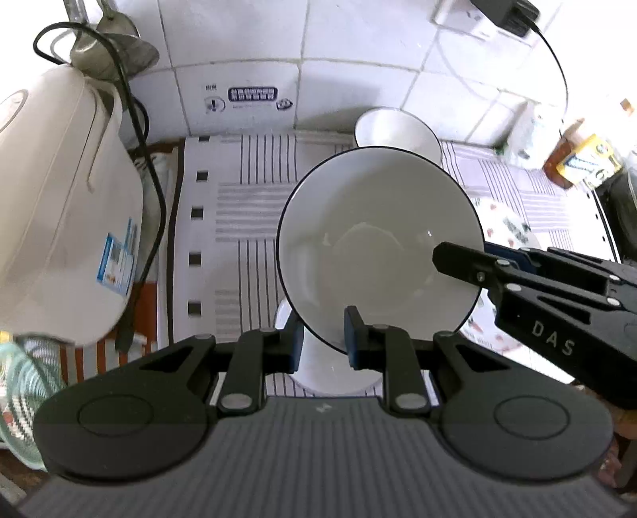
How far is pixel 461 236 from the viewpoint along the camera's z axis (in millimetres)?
162

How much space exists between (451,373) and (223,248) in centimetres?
30.1

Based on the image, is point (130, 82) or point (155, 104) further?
point (155, 104)

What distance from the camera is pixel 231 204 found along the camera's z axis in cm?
34.8

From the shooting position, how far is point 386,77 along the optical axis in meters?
0.314

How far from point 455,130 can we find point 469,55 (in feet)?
0.495

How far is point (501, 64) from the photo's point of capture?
0.874 ft

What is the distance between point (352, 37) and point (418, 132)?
0.167 m

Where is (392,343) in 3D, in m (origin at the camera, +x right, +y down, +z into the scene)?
(0.023, 0.023, 0.093)

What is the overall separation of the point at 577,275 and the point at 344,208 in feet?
0.467

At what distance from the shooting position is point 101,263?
0.217 meters

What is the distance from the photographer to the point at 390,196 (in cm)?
17.4

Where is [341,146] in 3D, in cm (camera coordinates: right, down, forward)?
(3.0, -17.7, 39.8)

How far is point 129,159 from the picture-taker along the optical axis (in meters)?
0.255

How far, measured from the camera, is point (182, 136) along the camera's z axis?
36.5 centimetres

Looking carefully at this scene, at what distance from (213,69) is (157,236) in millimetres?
210

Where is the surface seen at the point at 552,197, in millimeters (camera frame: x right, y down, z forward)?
(463, -149, 455)

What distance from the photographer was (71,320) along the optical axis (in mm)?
199

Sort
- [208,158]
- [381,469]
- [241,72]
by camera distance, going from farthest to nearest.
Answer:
[208,158] > [241,72] > [381,469]

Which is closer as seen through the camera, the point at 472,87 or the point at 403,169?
the point at 403,169

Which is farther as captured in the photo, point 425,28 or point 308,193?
point 425,28

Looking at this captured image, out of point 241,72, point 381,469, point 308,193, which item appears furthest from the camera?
point 241,72

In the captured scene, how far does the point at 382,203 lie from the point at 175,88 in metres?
0.307
